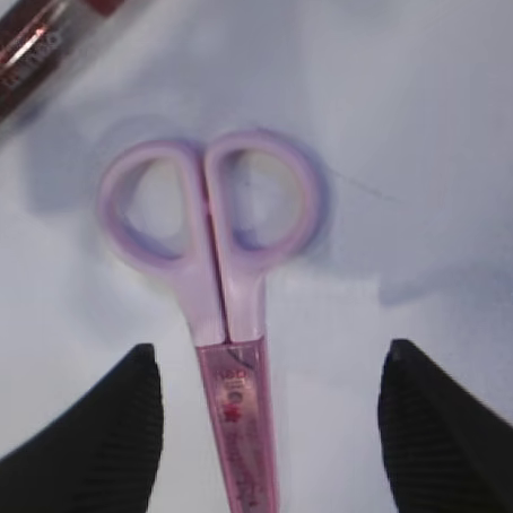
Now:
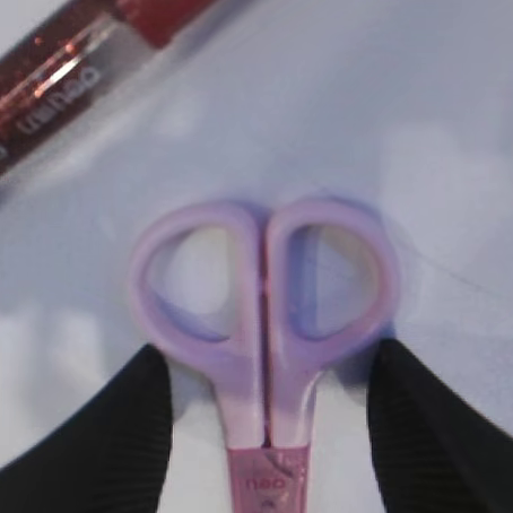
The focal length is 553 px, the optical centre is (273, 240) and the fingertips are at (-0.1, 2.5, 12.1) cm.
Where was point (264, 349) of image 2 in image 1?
[215, 260]
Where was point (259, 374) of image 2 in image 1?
[213, 281]
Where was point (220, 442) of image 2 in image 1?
[190, 342]
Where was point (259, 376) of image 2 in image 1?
[213, 283]
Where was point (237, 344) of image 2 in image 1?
[192, 257]
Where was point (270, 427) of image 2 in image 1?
[228, 325]
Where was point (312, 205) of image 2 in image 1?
[238, 134]
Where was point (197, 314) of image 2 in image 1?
[158, 238]
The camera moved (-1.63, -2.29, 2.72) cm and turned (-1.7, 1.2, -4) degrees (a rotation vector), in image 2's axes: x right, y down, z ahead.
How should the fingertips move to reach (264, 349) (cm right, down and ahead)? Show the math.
Match in image 1: (215, 260)
Lens distortion: small
Corrected for the turn = (215, 260) rotated by (1.7, -1.2, 4) degrees = (203, 239)
Parallax in y = 239 − 349 = -110 px
Pixels from centre = 239 − 240 = -1 px
Depth = (focal length × move down − pixels from centre × move ahead) ÷ parallax = (553 × (-2.29) − (-1) × 2.72) ÷ (-110) = (-1266.37 − (-2.72)) ÷ (-110) = -1263.65 ÷ (-110) = 11.5 cm
Right of the camera = (x − centre x) × depth ÷ focal length = (264 − 273) × 11.5 ÷ 553 = -0.2 cm
Down from the camera = (y − centre y) × depth ÷ focal length = (349 − 240) × 11.5 ÷ 553 = 2.3 cm
From the fingertips = (right, down, depth) − fingertips = (-0.2, 2.3, 11.5) − (-0.1, 2.5, 12.1) = (-0.1, -0.2, -0.6) cm
If I closed now, would that point be between the fingertips? yes
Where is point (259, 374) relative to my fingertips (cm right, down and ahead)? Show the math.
Match in image 1: (213, 281)
Lens distortion: small
Corrected for the turn = (213, 281) rotated by (1.7, -1.2, 4) degrees = (199, 260)
Parallax in y = 260 − 374 = -114 px
Pixels from centre = 260 − 240 = 20 px
Depth = (focal length × move down − pixels from centre × move ahead) ÷ parallax = (553 × (-2.29) − 20 × 2.72) ÷ (-114) = (-1266.37 − 54.4) ÷ (-114) = -1320.77 ÷ (-114) = 11.6 cm
Right of the camera = (x − centre x) × depth ÷ focal length = (259 − 273) × 11.6 ÷ 553 = -0.3 cm
Down from the camera = (y − centre y) × depth ÷ focal length = (374 − 240) × 11.6 ÷ 553 = 2.8 cm
From the fingertips = (right, down, depth) − fingertips = (-0.3, 2.8, 11.6) − (-0.1, 2.5, 12.1) = (-0.2, 0.3, -0.5) cm
If I closed now, would that point be between the fingertips? yes
